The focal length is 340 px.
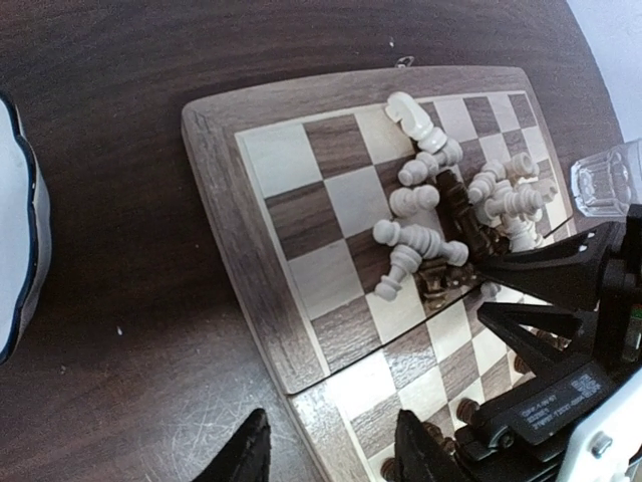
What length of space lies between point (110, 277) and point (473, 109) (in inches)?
9.61

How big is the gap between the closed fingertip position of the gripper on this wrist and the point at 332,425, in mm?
70

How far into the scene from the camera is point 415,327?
176mm

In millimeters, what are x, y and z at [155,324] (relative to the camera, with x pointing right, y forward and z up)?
(-85, 147, -36)

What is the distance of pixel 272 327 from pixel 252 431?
0.07 meters

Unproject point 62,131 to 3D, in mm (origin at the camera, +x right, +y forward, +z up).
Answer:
(-138, 129, 62)

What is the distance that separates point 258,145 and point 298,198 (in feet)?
0.10

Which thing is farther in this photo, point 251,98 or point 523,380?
point 523,380

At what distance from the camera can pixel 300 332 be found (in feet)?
0.49

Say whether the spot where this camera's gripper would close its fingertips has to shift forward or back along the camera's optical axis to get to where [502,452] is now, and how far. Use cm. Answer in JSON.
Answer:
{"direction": "back", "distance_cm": 2.4}

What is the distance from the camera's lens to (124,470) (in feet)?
0.43

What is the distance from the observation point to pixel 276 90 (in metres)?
0.15

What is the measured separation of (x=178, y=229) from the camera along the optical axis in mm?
154

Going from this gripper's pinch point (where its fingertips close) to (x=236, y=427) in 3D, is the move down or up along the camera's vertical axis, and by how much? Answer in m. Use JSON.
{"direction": "down", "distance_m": 0.041}

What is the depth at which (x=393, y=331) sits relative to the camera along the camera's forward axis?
0.17 meters

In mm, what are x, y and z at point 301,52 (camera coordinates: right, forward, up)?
(-18, 184, 123)

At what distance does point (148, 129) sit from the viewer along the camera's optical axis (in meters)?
0.15

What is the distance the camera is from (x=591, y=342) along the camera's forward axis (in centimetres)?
12.7

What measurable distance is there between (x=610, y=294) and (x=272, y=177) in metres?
0.15

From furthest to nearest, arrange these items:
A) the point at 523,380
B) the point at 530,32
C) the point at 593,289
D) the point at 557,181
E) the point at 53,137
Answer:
the point at 530,32 → the point at 557,181 → the point at 523,380 → the point at 53,137 → the point at 593,289

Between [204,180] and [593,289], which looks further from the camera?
[204,180]

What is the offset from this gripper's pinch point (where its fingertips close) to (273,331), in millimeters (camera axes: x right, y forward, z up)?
(-26, 52, 17)

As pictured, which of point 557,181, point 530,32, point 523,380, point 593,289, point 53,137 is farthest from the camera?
point 530,32

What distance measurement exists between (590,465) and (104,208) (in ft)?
0.70

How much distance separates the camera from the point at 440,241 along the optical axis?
16.6 cm

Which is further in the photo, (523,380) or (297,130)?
(523,380)

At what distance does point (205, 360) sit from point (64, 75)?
6.83 inches
